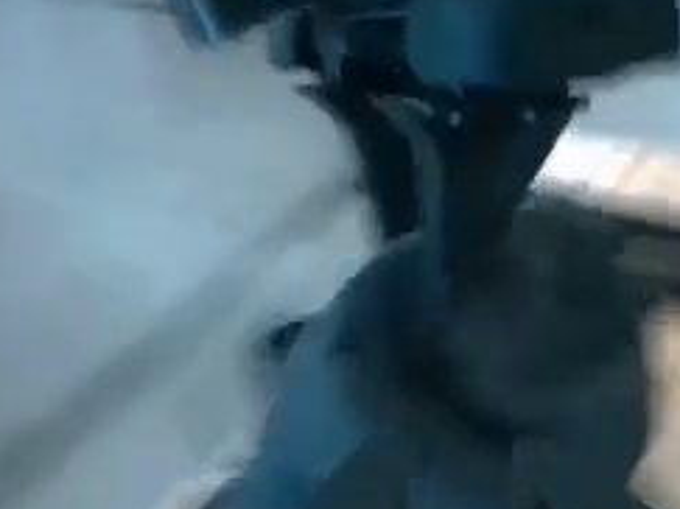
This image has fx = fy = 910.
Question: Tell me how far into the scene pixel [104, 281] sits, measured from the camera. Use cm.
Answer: Roughly 185.4 cm

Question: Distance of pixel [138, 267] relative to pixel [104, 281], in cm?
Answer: Roughly 7.2 cm

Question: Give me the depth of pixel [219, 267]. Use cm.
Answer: Roughly 183.5 cm

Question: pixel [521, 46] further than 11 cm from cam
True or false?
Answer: True

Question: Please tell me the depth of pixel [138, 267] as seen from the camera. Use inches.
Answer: Roughly 73.8 in

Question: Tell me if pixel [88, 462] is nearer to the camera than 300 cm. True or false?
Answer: True

